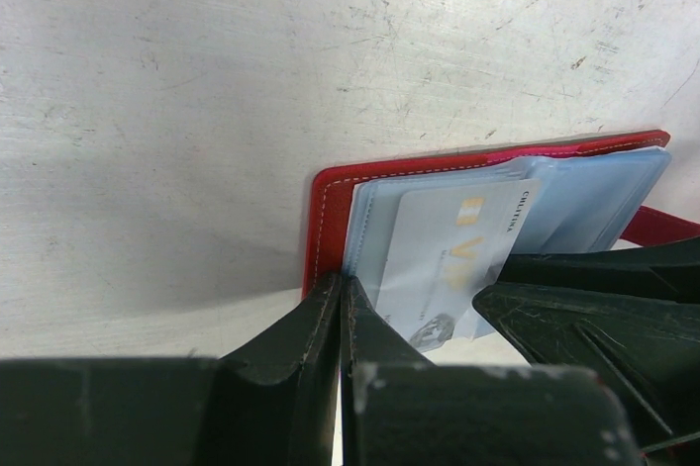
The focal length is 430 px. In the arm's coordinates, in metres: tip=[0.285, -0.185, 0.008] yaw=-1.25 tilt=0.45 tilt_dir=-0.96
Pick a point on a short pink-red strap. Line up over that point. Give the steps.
Short pink-red strap: at (655, 228)
Going straight down, the gripper lands at: (335, 274)
Offset right in the image ~ 0.163 m
Offset up in the image ~ -0.028 m (as if seen from straight overhead; perspective puts the point's pixel above the landing spot)
Image right, in the arm's axes = (cos(yaw), sin(yaw)) = (cos(-1.25), sin(-1.25)) = (0.315, -0.949)
Image up, in the arm's axes = (-sin(yaw), cos(yaw)) = (0.949, 0.315)
Move = offset right * image right + offset up * image up = 0.163 * (0.315, -0.949) + (-0.028) * (0.949, 0.315) = (0.025, -0.164) m
Goal = tip + move = (0.285, -0.185) + (0.025, -0.164) = (0.310, -0.349) m
Distance to move = sqrt(0.025**2 + (-0.164)**2) = 0.166 m
Lined up to begin with (within 0.02 m)? 0.166 >= 0.02, so no
